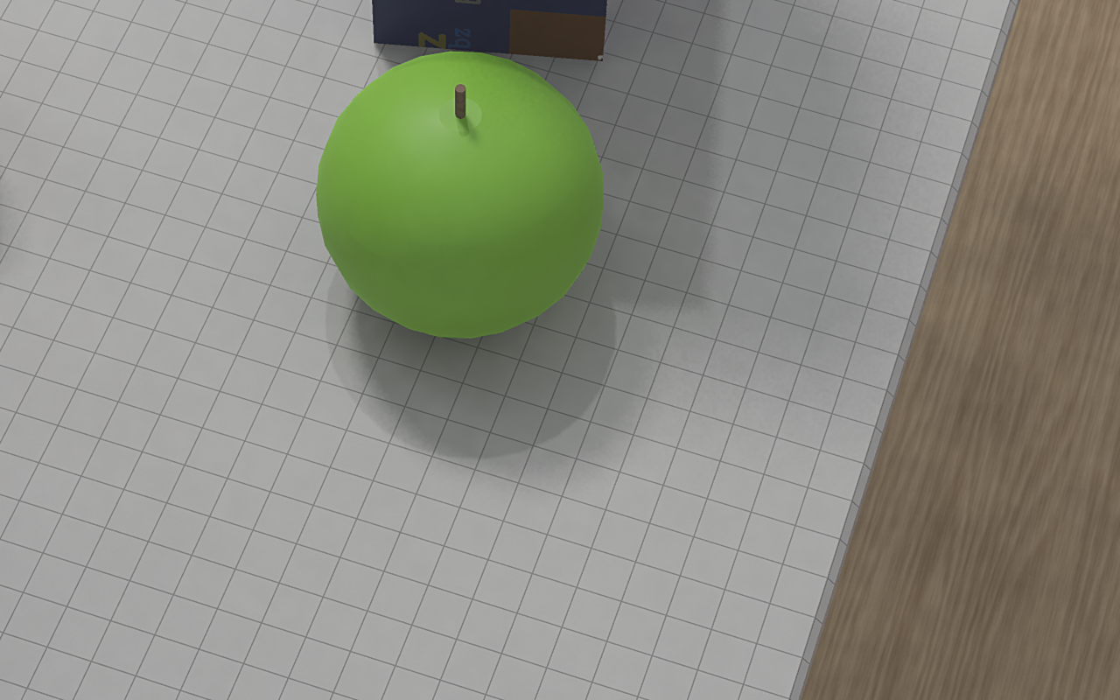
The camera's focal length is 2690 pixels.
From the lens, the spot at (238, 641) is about 636 millimetres away.
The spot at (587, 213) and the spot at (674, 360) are 52 millimetres apart.
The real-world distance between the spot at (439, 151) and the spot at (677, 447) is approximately 97 millimetres.
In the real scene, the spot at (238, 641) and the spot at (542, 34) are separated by 191 millimetres, point to point.
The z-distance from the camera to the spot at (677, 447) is 668 millimetres.
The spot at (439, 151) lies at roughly 635 millimetres from the camera.
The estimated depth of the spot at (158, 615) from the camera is 639 millimetres.
